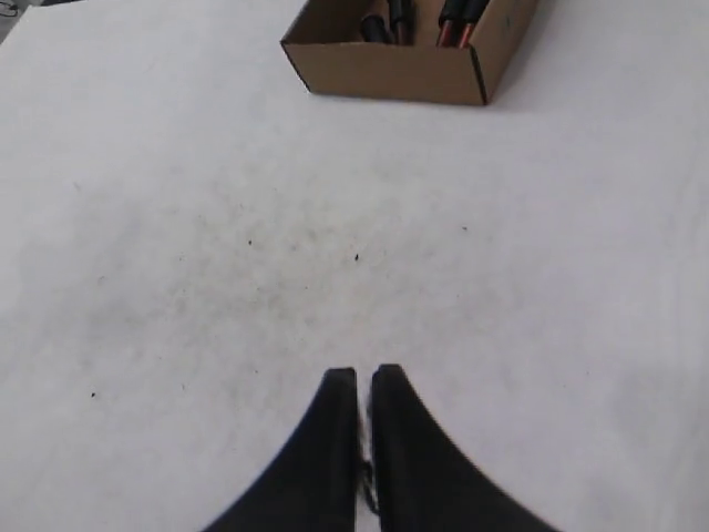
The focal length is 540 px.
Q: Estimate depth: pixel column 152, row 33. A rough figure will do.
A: 53 centimeters
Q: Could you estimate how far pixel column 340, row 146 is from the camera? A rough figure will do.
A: 36 centimeters
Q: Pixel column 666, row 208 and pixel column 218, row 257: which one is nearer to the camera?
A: Pixel column 666, row 208
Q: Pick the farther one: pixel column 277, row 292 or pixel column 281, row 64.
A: Pixel column 281, row 64
